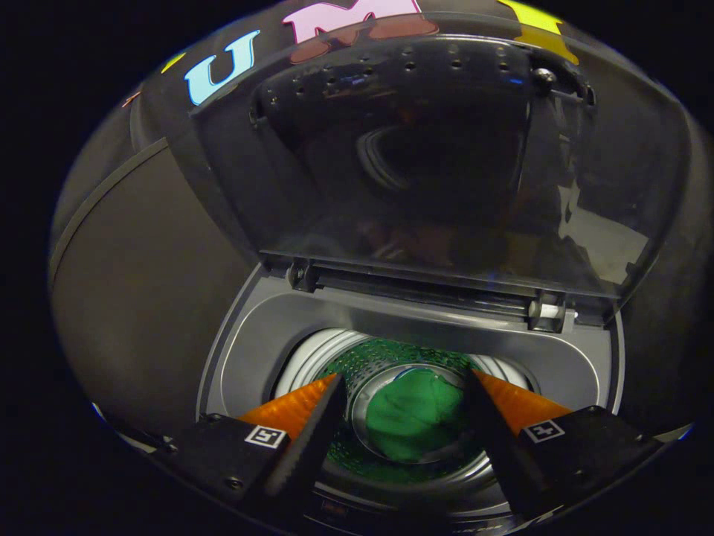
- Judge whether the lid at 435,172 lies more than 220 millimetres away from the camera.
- no
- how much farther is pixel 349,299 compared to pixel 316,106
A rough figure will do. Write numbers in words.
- one hundred fifteen millimetres
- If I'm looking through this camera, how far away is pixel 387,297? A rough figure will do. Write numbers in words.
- two hundred ten millimetres
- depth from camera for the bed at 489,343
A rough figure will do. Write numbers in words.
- no bed in view
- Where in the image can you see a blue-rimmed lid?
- not found
